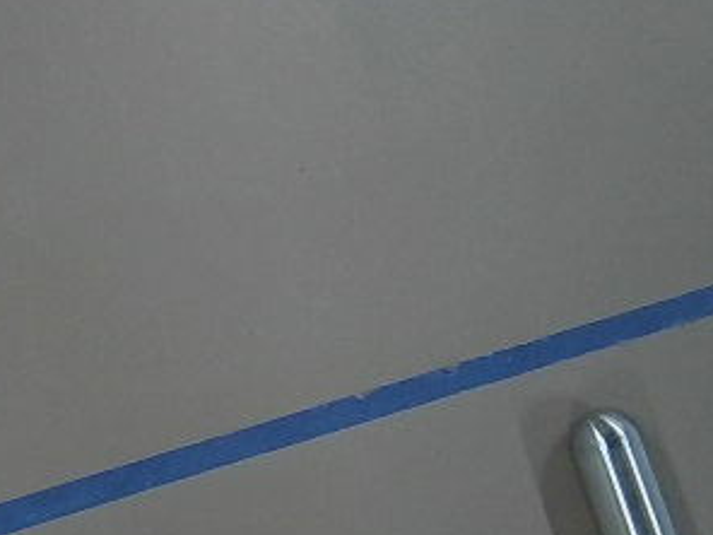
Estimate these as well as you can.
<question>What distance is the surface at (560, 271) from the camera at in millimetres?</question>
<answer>approximately 399 mm</answer>
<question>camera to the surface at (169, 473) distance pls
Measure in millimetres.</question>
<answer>approximately 356 mm</answer>
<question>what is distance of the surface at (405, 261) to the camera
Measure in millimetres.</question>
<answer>approximately 385 mm</answer>
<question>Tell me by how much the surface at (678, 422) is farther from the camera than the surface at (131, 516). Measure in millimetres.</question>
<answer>approximately 54 mm</answer>
